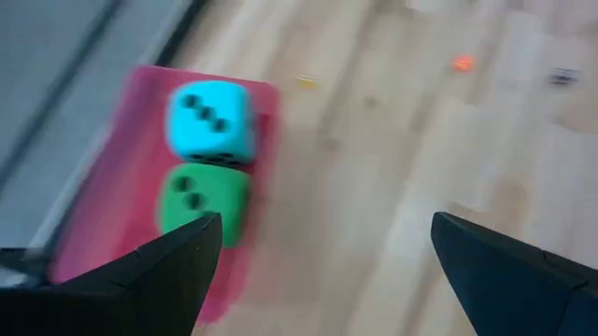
Q: Tell me the sideways offset of the pink tray at <110, 220> relative to the end effector. [centimetres]
A: left by 24.7
Q: How far is it, along the gripper's heading, from the fingertips to the green die at <204, 188> in centimetres? Leave out the unit.
A: 17.7
Q: Left of the end effector or right of it, where's the green die at <204, 188>?
A: left
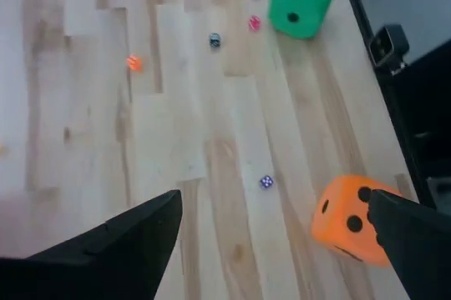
Q: Tell me the sideways offset of the orange die at <342, 227> relative to the end effector. [centimetres]
A: right by 7.8
Q: How far is it, along the gripper's heading, from the fingertips to the orange die at <342, 227> in centimetres? Leave out the unit.
A: 12.8
Q: Left of the end effector or right of it, where's the bright green die at <296, 15>?
A: right
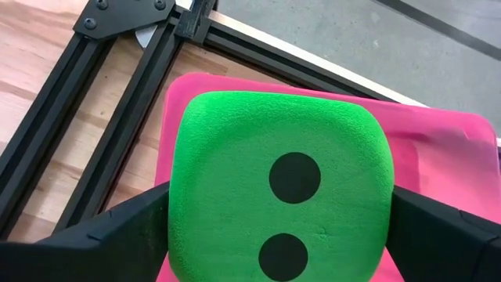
Q: Tell me the sideways offset of the translucent pink plastic tray at <442, 140> relative to the end effector. [centimetres]
A: right by 16.6
Q: How far is it, along the gripper's heading, from the fingertips to the translucent pink plastic tray at <442, 140> in centimetres? Leave out the unit.
A: 12.4
